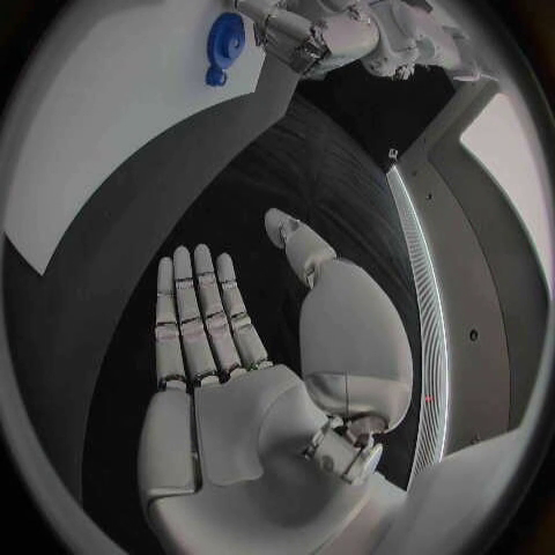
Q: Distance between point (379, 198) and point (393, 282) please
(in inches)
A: 41.1 in
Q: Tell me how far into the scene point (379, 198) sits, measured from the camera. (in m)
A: 1.628 m
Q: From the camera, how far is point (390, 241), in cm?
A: 134.6 cm
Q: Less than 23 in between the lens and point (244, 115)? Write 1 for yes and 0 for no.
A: 1
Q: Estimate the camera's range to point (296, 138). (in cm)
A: 126.9 cm
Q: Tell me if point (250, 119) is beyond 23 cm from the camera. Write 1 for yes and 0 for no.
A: 1
